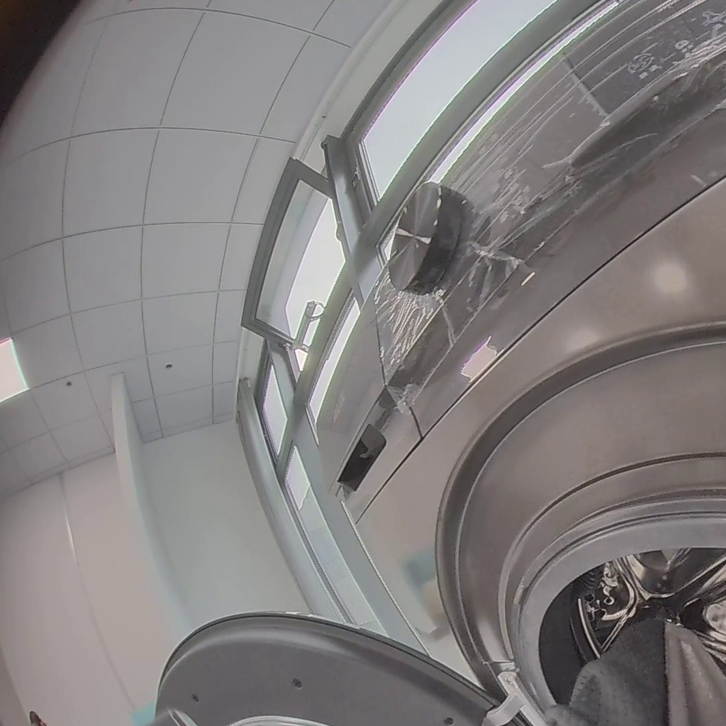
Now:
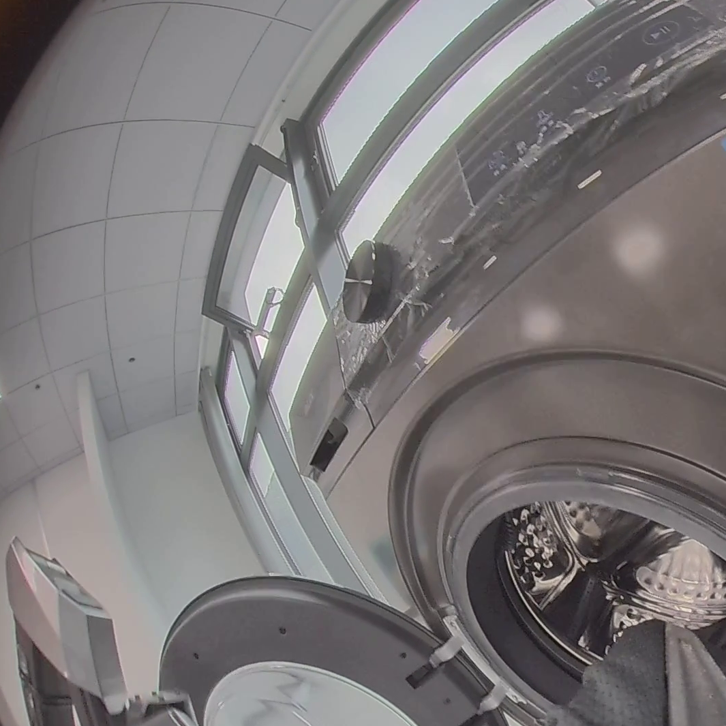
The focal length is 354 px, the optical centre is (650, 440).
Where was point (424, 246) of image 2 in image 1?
[517, 178]
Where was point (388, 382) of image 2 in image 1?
[446, 375]
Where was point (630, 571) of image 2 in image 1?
[699, 610]
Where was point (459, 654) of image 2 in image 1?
[517, 717]
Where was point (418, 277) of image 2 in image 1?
[506, 219]
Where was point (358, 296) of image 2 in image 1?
[409, 258]
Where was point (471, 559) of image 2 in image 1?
[549, 615]
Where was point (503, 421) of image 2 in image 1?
[623, 431]
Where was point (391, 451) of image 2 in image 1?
[445, 470]
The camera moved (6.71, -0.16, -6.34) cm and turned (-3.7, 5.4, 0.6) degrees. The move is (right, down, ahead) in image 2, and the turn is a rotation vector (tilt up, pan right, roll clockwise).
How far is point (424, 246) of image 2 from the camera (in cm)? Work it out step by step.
In image 1: (517, 178)
Lens distortion: too large to triangulate
Estimated depth ≈ 17.4 cm
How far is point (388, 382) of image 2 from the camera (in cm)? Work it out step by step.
In image 1: (446, 375)
Lens distortion: too large to triangulate
Estimated depth ≈ 22.2 cm
